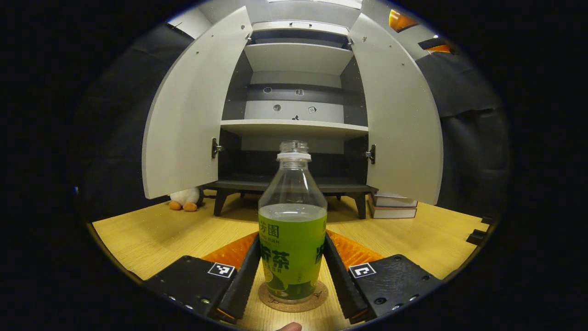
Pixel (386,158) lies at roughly 31 cm from the camera.
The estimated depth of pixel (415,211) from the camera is 36 cm.
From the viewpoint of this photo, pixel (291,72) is 62 cm away.
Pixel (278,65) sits 57 cm from the camera.
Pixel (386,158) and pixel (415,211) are 28 cm apart.
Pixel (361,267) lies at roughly 6 cm from the camera.
